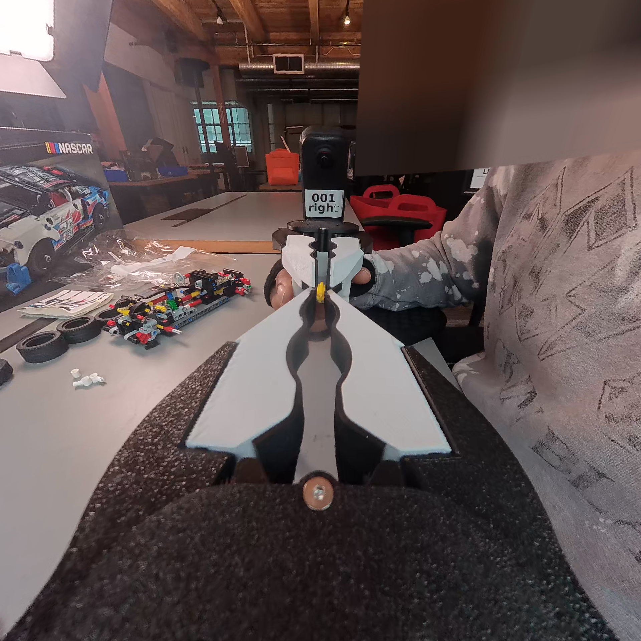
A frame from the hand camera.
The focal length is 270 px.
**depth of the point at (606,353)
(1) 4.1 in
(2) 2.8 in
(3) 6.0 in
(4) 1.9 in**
3

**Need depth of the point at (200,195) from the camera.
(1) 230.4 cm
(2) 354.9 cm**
2

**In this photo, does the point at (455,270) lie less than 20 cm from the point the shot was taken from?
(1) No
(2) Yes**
1

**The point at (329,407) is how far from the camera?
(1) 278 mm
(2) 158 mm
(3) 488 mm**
1

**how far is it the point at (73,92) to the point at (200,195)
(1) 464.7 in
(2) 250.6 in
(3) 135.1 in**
3

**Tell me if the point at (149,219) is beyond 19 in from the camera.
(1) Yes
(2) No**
1

